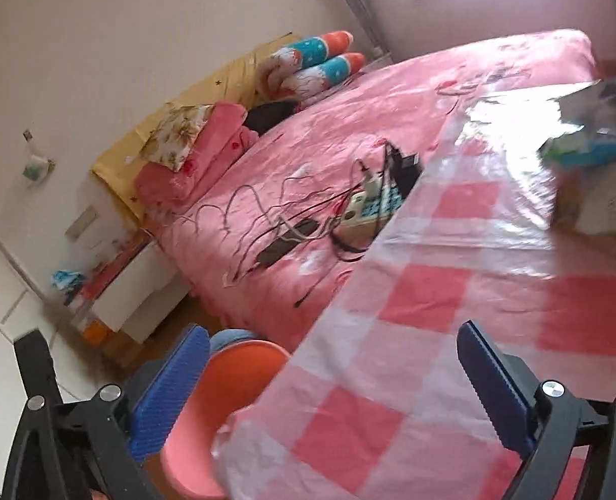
farther item, the spot at 276,55 vs the spot at 557,349: the spot at 276,55
the spot at 249,236 depth beyond the spot at 253,278: 150 millimeters
distance from camera to the spot at 98,145: 1581 millimeters
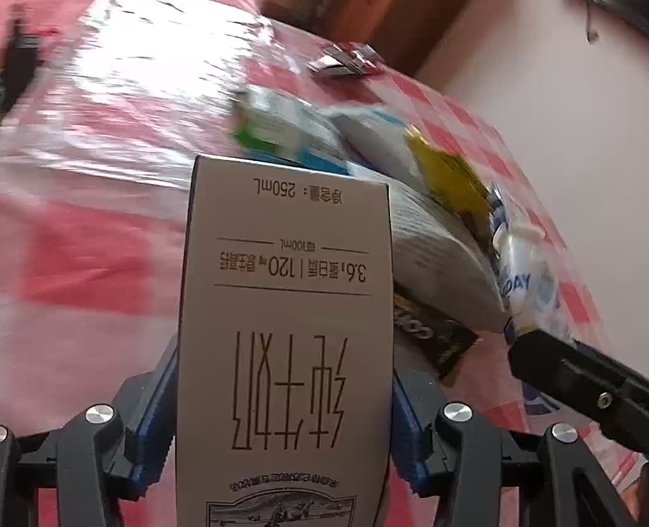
farther item, the spot at 481,260 vs the spot at 128,248: the spot at 481,260
the spot at 168,298 depth beyond the spot at 231,383: 70 millimeters
distance from camera to the spot at 380,34: 1446 millimeters
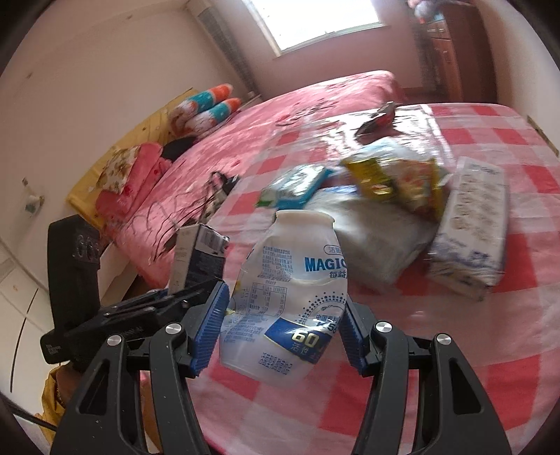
farther item, the spot at 161,179 vs the spot at 189,287: the spot at 161,179
distance from camera to the spot at 387,201: 169 millimeters
